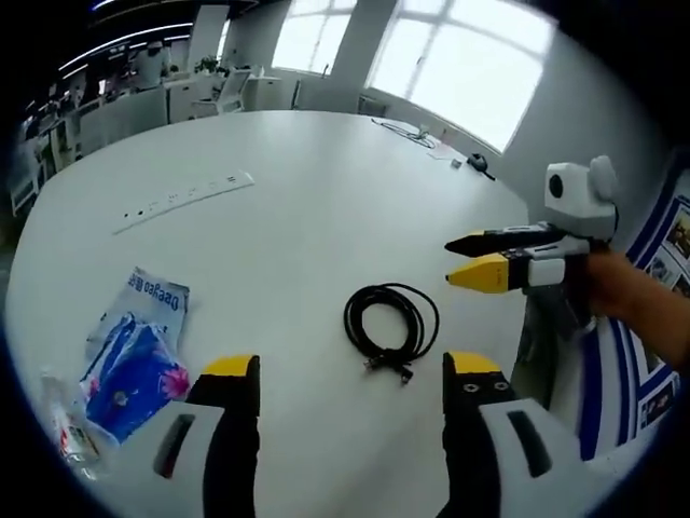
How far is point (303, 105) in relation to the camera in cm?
254.2

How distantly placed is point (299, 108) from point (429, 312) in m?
3.212

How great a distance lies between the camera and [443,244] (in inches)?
17.58

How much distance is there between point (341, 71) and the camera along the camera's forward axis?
87.39 inches

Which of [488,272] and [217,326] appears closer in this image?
[488,272]

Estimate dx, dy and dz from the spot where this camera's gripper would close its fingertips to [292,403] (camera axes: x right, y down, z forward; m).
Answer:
(-0.053, 0.089, 0.055)

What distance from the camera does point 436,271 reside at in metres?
0.377

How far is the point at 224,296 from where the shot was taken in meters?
0.233

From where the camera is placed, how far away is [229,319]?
0.216 metres

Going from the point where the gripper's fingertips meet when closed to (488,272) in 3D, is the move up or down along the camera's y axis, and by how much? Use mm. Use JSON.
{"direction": "up", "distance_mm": 38}

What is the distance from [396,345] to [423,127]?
1531 mm

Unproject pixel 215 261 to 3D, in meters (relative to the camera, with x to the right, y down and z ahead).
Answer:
(-0.178, 0.007, 0.259)

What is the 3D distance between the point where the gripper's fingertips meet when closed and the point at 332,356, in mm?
118

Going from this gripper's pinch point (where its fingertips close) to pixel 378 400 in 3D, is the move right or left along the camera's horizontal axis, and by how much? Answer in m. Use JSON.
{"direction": "right", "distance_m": 0.032}

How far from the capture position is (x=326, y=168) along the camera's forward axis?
20.66 inches

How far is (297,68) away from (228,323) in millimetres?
4064

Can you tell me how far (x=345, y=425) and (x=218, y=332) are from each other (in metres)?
0.161

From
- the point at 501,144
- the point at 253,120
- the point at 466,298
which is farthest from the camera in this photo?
the point at 501,144

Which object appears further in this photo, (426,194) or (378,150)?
(378,150)

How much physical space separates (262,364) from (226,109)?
8.105ft

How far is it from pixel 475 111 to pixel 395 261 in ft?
7.126

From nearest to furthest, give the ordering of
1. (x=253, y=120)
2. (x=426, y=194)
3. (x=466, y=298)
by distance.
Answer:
(x=466, y=298), (x=426, y=194), (x=253, y=120)

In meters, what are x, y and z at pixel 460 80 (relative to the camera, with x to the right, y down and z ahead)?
(1.071, -1.718, 1.522)

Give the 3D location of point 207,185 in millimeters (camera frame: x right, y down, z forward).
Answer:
(-278, -138, 360)

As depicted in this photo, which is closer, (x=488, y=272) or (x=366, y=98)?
(x=488, y=272)

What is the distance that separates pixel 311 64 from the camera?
2.508 m

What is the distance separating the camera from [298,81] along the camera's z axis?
2252 mm
